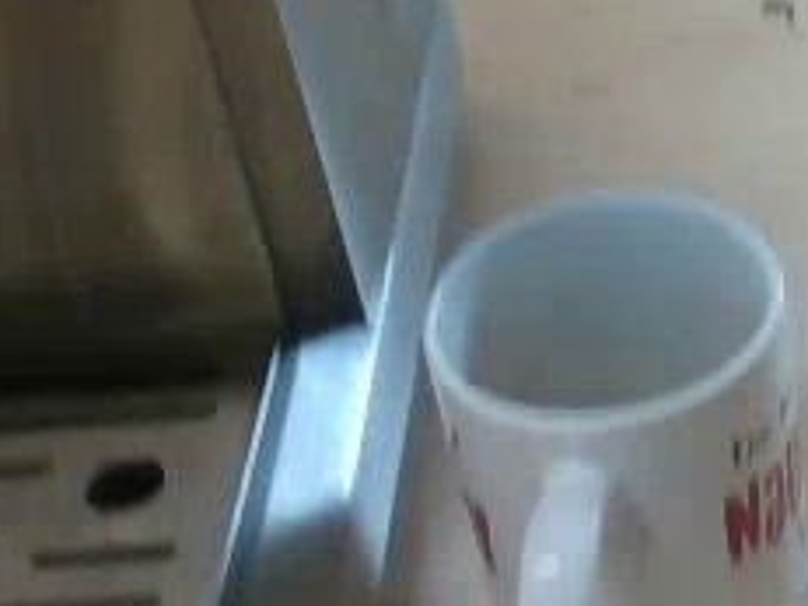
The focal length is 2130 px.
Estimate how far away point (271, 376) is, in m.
0.53
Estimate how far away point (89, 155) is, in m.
0.52
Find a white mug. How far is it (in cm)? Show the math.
Pixel: (617, 429)
Opposite edges: (469, 518), (800, 430)
Size in pixels = √((800 - 469)² + (518 - 430)²) = 342 px
Real size ≈ 7.9 cm
Distance = focal length × real size / size in pixels = 2130 × 7.9 / 342 = 49.2 cm
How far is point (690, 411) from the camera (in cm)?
45.4
